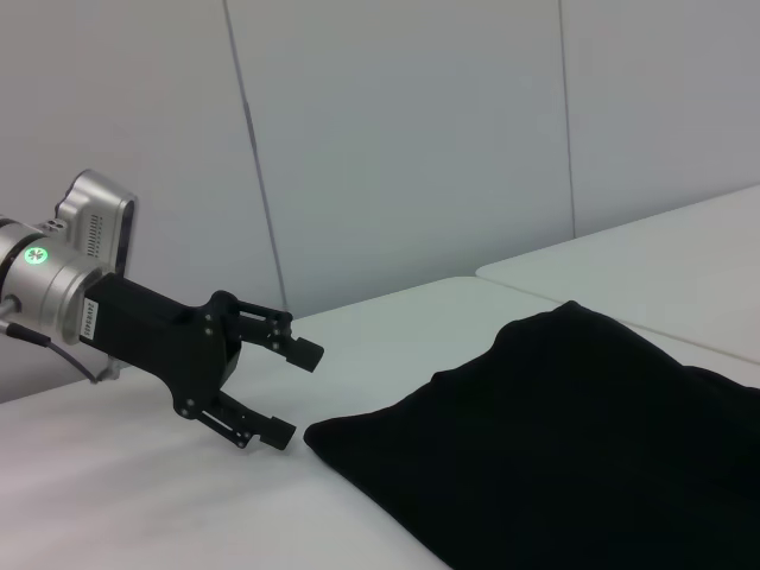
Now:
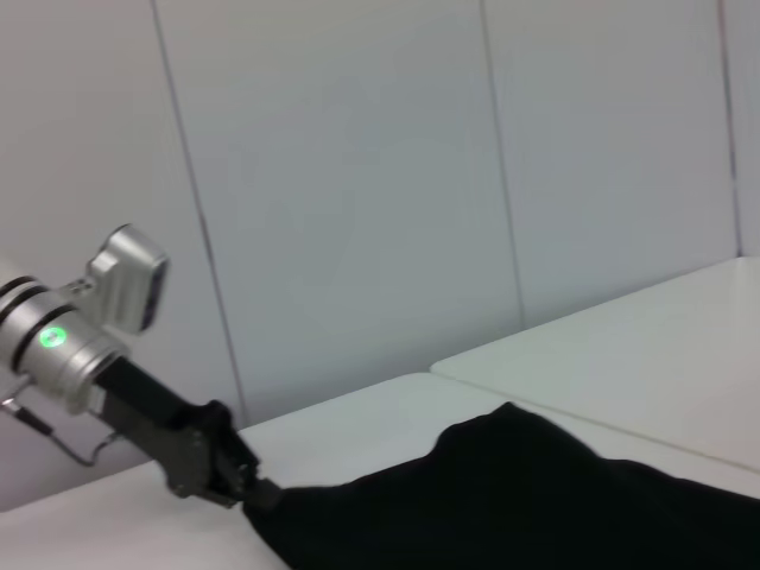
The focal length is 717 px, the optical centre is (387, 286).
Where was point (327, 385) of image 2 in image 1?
[369, 286]
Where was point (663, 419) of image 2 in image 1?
[724, 328]
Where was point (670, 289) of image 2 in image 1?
[731, 199]
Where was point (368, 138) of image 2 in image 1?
[420, 25]
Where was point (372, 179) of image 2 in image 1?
[422, 72]
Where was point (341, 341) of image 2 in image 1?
[385, 242]
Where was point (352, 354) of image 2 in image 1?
[395, 256]
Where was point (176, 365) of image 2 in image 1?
[219, 259]
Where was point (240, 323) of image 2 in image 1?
[283, 220]
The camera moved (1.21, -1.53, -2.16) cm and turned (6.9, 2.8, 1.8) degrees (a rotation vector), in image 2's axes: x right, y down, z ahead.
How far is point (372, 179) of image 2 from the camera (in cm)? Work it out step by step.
Match in image 1: (422, 72)
Lens distortion: small
Corrected for the turn = (422, 72) rotated by (-6.9, -2.8, -1.8) degrees = (381, 163)
Disparity in y = 163 − 179 = -16 px
Pixels from centre = 163 − 286 = -123 px
Depth = (focal length × move down − pixels from centre × move ahead) / disparity = (717 × (-1.53) − (-123) × (-2.16)) / (-16) = (-1097.01 − 265.68) / (-16) = -1362.69 / (-16) = 85.2 cm
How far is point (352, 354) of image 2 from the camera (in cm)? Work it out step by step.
Match in image 1: (395, 256)
Lens distortion: small
Corrected for the turn = (395, 256) rotated by (-6.9, -2.8, -1.8) degrees = (360, 343)
Disparity in y = 343 − 354 = -11 px
Pixels from centre = 343 − 286 = 57 px
Depth = (focal length × move down − pixels from centre × move ahead) / disparity = (717 × (-1.53) − 57 × (-2.16)) / (-11) = (-1097.01 − (-123.12)) / (-11) = -973.89 / (-11) = 88.5 cm
